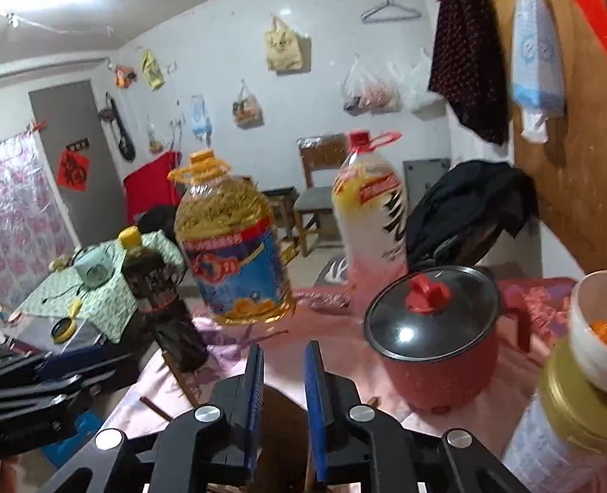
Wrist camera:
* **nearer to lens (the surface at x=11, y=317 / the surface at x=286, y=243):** The surface at x=11, y=317.
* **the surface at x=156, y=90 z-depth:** 2.42 m.
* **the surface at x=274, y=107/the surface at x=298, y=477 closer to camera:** The surface at x=298, y=477.
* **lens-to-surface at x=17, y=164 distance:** 1.65 m.
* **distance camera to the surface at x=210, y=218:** 0.47 m.
